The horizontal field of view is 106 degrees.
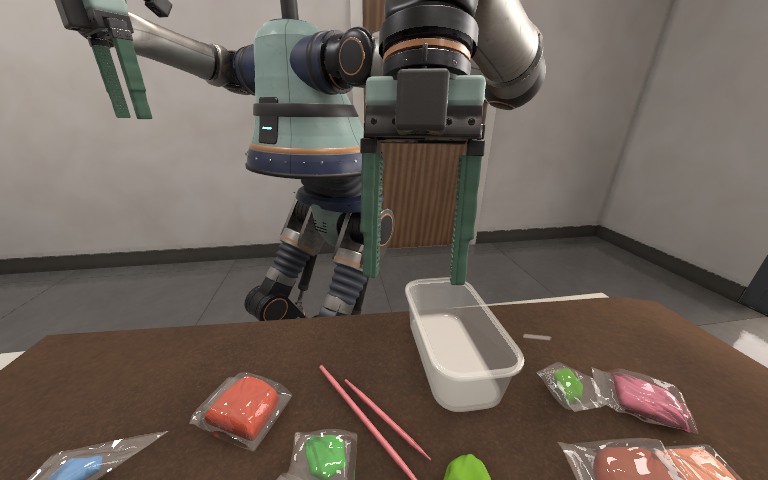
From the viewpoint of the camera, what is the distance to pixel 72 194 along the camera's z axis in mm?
1810

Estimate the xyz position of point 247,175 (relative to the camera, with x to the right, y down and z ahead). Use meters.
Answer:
(-0.915, -0.432, 1.939)

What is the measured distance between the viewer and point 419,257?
2215mm

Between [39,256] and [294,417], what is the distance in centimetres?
275.0

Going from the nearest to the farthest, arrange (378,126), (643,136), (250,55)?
(378,126) → (250,55) → (643,136)

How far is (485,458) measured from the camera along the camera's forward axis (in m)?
0.246

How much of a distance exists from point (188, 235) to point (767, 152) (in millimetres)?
3523

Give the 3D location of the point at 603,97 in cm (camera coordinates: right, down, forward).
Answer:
(162.6, -105.5, 214.2)

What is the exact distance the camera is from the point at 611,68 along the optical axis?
2.066m

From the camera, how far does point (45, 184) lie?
1.764 meters

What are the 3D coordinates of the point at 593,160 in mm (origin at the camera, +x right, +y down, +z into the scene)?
(1695, -643, 2340)

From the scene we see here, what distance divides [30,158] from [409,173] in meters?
2.300

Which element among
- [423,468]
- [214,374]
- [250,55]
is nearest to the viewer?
[423,468]

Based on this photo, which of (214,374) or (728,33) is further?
(728,33)

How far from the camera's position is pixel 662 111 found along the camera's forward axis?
81.24 inches

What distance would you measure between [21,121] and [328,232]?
6.862 feet

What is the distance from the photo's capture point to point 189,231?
2.022 m

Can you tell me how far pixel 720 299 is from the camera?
5.766 feet

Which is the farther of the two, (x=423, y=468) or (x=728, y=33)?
(x=728, y=33)

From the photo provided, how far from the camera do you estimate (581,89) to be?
6.858 ft

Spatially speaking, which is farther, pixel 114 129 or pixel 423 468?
pixel 114 129

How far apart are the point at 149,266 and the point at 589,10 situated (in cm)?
344.0

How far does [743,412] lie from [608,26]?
2.587 m
